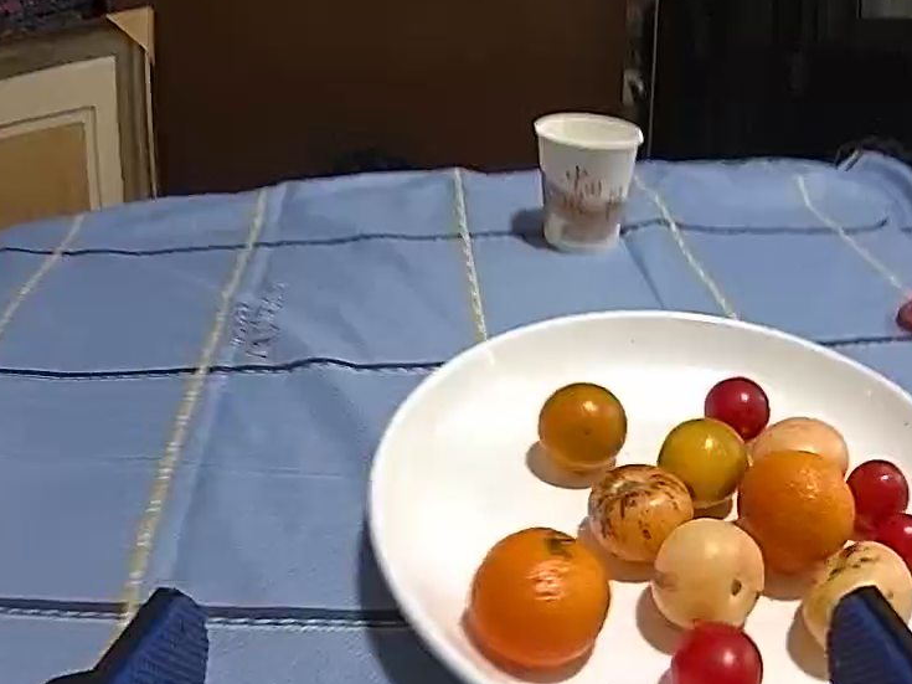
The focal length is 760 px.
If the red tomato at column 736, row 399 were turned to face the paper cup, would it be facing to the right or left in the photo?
left
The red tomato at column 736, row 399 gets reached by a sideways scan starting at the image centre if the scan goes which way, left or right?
right
